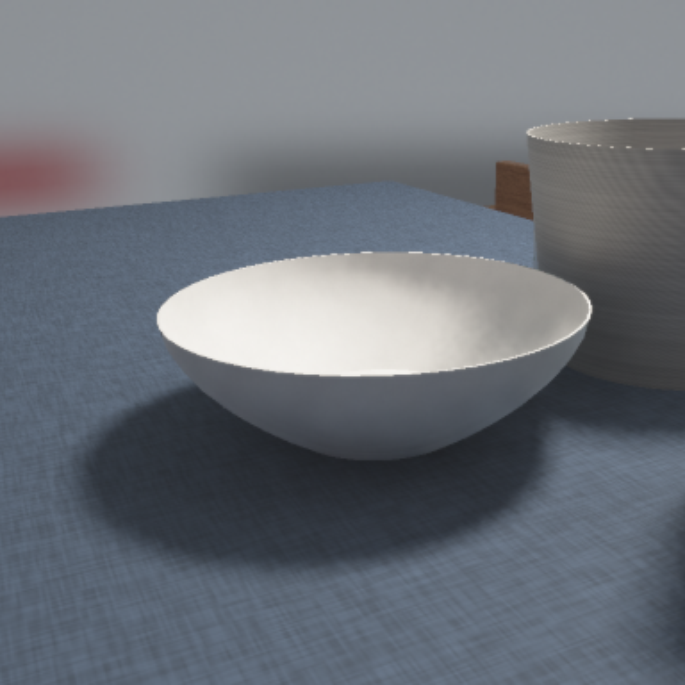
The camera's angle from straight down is 71 deg.
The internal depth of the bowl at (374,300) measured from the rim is 6.6cm.
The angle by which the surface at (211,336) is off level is 52 deg.
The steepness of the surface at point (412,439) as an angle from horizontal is 42 deg.
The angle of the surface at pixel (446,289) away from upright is 33 deg.
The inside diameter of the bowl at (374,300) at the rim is 23.7cm.
